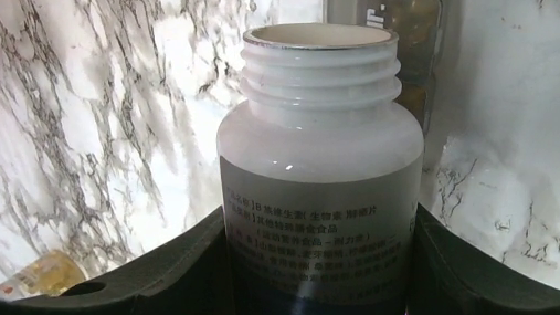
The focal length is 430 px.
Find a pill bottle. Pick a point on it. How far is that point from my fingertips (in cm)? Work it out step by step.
Where the fingertips would meet: pixel (324, 208), depth ≈ 14.9 cm
Pill bottle: pixel (321, 153), depth ≈ 8.6 cm
Forward = object depth − fingertip depth = 8.6 − 14.9 = -6.3 cm
Right of the fingertips ≈ 0.2 cm
Down from the fingertips ≈ -1.9 cm
Distance = √(forward² + right² + down²) = √((-6.3)² + 0.2² + (-1.9)²) = 6.6 cm
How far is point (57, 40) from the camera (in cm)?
26.1
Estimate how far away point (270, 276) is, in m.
0.097
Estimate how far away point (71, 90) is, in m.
0.280
